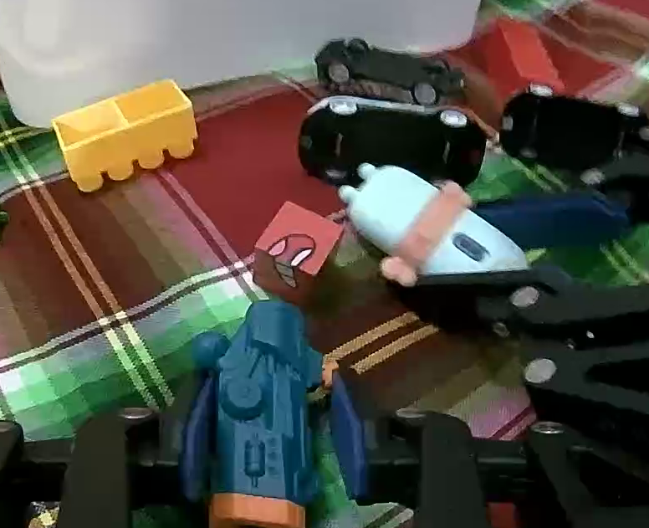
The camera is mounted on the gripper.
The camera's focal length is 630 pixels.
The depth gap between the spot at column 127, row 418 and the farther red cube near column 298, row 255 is 8 cm.
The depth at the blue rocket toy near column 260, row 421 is 14 cm.
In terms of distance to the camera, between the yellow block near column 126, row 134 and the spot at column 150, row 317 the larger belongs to the yellow block near column 126, row 134.
